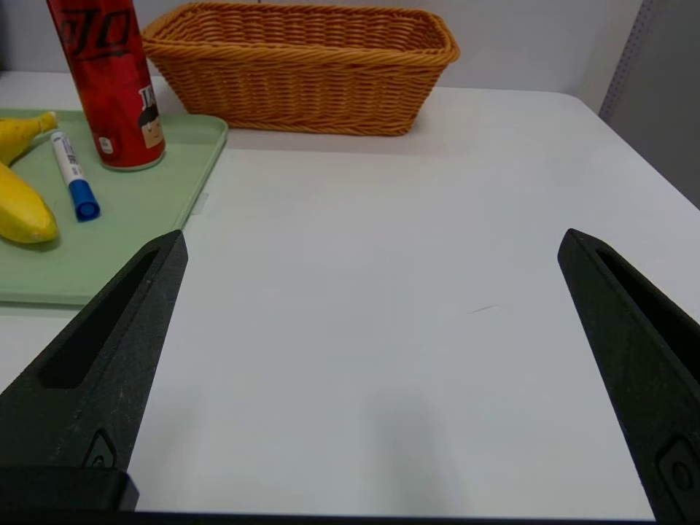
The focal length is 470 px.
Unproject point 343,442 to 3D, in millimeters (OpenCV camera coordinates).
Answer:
(-3, 81, 211)

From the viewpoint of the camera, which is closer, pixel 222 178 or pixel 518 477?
pixel 518 477

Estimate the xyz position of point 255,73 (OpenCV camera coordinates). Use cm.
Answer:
(-8.5, -16.9, 41.8)

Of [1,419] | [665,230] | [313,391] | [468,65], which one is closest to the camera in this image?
[1,419]

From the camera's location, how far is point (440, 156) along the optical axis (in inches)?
17.58

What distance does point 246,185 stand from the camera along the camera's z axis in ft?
1.27

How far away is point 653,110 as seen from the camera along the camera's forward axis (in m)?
0.77

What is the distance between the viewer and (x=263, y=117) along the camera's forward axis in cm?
46.4

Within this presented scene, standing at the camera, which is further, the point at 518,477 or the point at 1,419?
the point at 518,477

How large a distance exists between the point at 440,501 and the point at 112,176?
13.67 inches

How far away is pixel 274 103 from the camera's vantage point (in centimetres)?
45.1

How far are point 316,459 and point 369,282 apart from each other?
0.403 feet

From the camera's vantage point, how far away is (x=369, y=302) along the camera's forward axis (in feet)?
0.93

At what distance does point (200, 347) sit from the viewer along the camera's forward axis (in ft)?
0.82

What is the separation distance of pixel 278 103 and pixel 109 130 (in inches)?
6.15

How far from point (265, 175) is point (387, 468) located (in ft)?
0.89

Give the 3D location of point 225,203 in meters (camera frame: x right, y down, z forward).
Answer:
(-0.096, -0.045, 0.362)

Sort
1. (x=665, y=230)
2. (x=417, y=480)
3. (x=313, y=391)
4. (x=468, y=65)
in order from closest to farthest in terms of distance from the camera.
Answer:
(x=417, y=480), (x=313, y=391), (x=665, y=230), (x=468, y=65)

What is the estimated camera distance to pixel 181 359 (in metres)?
0.24

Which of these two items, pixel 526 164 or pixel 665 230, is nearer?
pixel 665 230

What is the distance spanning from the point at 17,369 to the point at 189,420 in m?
0.10

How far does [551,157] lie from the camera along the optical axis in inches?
18.04

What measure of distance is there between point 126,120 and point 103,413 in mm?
350
